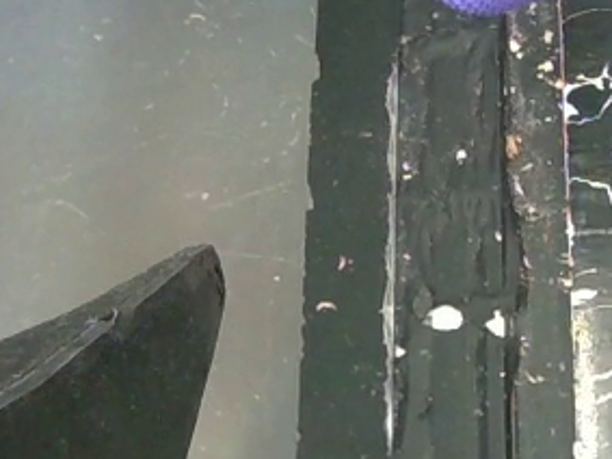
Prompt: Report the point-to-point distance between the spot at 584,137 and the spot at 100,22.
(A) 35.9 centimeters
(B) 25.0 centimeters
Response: A

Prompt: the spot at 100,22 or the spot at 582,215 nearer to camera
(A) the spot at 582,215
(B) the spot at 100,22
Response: A

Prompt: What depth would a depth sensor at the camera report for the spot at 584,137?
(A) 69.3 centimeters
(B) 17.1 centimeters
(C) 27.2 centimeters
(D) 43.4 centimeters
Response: D

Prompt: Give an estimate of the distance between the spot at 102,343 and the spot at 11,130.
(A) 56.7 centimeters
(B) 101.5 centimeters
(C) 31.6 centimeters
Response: A

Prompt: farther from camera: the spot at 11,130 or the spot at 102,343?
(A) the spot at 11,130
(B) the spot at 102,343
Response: A

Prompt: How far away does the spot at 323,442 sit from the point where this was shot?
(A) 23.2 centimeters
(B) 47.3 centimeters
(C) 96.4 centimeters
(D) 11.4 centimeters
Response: B

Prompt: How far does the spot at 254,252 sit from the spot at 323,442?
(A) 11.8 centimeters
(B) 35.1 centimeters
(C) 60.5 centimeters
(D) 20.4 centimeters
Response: A

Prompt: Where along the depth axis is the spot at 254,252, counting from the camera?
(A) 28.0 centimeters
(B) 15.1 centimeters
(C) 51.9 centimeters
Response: C

